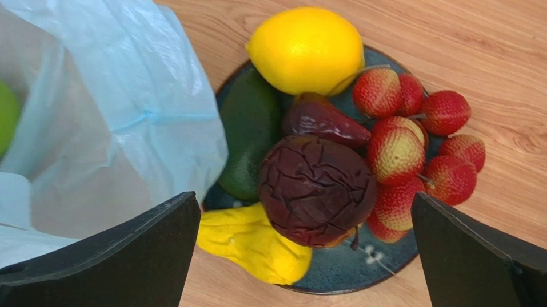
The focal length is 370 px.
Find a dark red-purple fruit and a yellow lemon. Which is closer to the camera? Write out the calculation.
Dark red-purple fruit: at (317, 190), depth ~ 19.7 cm
Yellow lemon: at (304, 47), depth ~ 25.5 cm
Comparison: 19.7 < 25.5
Answer: dark red-purple fruit
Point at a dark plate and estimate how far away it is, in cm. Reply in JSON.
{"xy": [347, 270], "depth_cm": 29.7}
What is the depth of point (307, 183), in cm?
19.8
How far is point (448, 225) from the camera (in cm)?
11.2
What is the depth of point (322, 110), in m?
0.251
